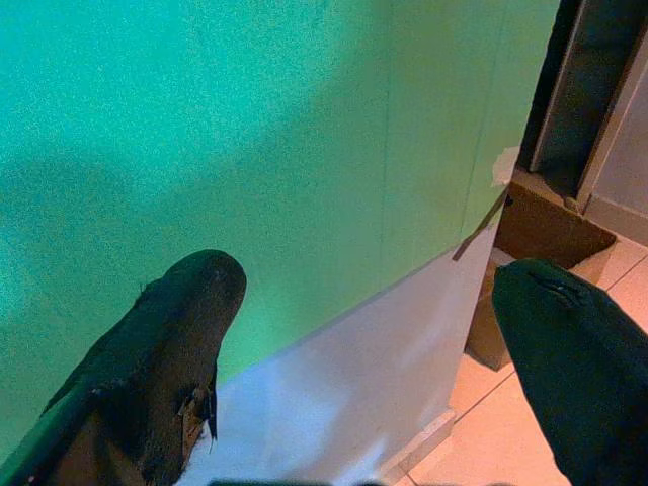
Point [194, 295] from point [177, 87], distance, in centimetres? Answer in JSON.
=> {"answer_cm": 15.7}
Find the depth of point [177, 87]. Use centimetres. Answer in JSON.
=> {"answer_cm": 20.0}
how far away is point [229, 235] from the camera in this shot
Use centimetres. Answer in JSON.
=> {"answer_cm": 26.7}
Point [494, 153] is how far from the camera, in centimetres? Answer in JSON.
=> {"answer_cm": 41.1}
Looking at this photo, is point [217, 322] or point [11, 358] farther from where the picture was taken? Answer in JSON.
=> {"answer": "point [11, 358]"}
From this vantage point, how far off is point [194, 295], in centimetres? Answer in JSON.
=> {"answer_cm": 7.8}
